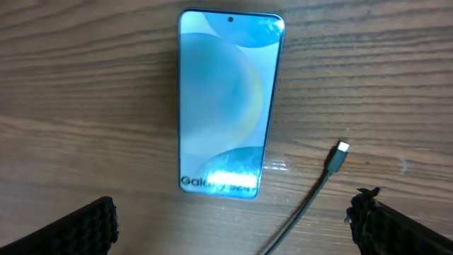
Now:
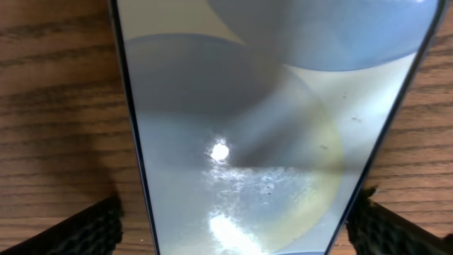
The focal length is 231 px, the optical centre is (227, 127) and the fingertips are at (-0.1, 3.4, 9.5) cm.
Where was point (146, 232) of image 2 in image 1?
[173, 137]
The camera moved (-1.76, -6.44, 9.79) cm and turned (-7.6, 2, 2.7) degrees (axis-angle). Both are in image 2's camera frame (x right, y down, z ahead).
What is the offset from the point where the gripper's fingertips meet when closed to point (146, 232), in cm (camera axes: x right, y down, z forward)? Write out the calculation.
Same point in image 1: (173, 137)
Lens distortion: small
Corrected for the turn = (173, 137) rotated by (7.6, -2, -2.7) degrees = (164, 109)
Parallax in y = 109 - 232 = -123 px
Pixels from centre = 109 - 127 = -18 px
Depth = (focal length * move down - pixels from centre * move ahead) / parallax = (231 * (-6.44) - (-18) * 9.79) / (-123) = (-1487.64 - (-176.22)) / (-123) = -1311.42 / (-123) = 10.7 cm
Right of the camera = (x - centre x) * depth / focal length = (146 - 227) * 10.7 / 231 = -3.8 cm
Down from the camera = (y - centre y) * depth / focal length = (232 - 127) * 10.7 / 231 = 4.9 cm
Offset = (right, down, depth) - fingertips = (-3.8, 4.9, 10.7) - (-0.1, 3.4, 9.5) = (-3.7, 1.5, 1.2) cm
Between the fingers? no
